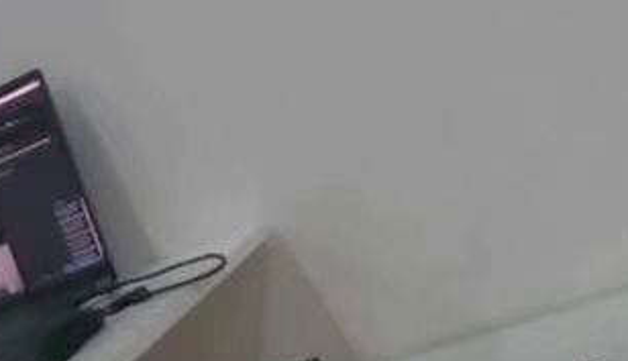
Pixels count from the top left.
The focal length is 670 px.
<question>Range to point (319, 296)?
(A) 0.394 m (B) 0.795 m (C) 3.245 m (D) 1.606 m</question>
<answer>B</answer>
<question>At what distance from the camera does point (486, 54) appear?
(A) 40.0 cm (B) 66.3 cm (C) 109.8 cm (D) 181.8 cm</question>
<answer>B</answer>
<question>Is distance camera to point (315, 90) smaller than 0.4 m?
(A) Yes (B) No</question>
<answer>B</answer>
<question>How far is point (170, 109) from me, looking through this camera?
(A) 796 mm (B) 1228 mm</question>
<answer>A</answer>
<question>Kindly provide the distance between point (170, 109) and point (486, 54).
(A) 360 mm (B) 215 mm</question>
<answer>A</answer>
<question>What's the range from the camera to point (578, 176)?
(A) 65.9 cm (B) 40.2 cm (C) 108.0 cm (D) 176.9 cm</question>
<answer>A</answer>
